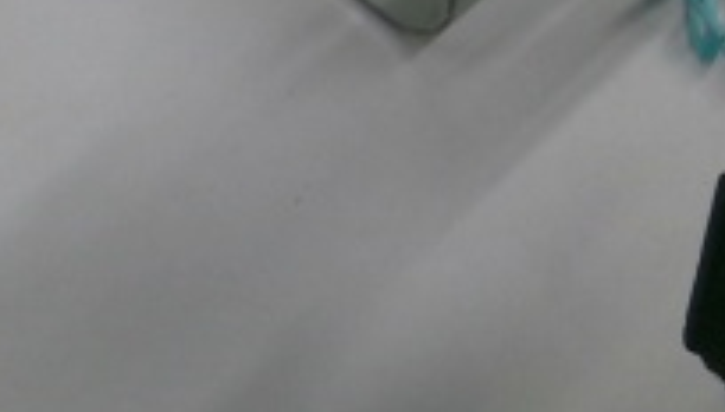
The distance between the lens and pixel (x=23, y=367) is 138 mm.
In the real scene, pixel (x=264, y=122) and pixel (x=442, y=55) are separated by 39 mm, point to point.
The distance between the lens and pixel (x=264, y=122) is 157 mm.
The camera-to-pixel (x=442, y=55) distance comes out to 162 mm.
